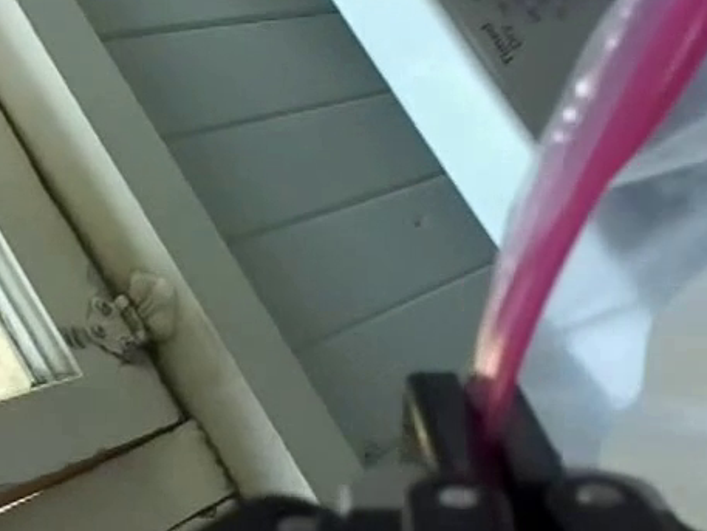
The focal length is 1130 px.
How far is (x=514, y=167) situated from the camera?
0.496 metres

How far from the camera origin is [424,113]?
515 mm

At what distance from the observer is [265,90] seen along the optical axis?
0.835 metres

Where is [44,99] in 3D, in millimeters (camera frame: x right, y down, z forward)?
(-178, -95, 645)

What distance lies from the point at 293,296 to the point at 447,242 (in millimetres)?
174

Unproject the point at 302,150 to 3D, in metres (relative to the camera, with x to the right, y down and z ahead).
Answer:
(-0.038, -0.082, 0.827)

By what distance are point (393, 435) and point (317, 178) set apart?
0.654ft

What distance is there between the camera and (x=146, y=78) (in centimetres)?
76.1

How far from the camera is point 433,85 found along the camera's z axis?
1.666 ft

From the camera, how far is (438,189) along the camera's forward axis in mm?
905

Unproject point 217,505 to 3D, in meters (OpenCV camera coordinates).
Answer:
(-0.075, 0.132, 0.613)

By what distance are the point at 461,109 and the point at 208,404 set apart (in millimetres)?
228

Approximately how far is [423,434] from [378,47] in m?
0.388

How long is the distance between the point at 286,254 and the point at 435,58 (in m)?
0.284

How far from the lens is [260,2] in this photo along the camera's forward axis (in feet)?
2.882

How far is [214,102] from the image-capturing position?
0.792 meters

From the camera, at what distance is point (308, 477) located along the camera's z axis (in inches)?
23.70
